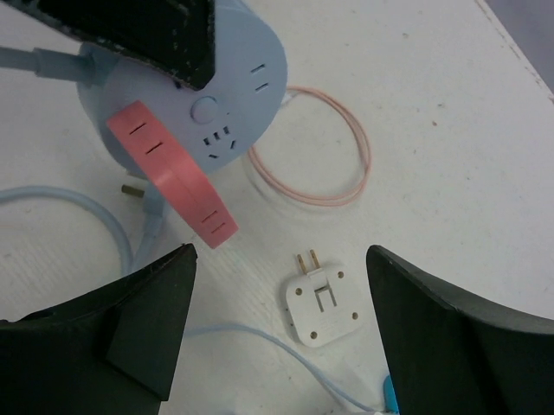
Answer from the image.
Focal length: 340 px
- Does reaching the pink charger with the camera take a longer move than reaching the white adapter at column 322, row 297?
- No.
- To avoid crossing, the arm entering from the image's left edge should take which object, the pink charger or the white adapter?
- The pink charger.
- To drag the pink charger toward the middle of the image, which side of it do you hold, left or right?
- Right.
